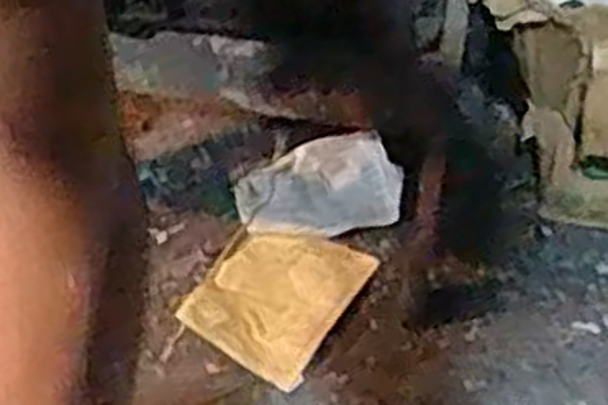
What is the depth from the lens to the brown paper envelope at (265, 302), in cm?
100.0
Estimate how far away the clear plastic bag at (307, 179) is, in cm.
107.6
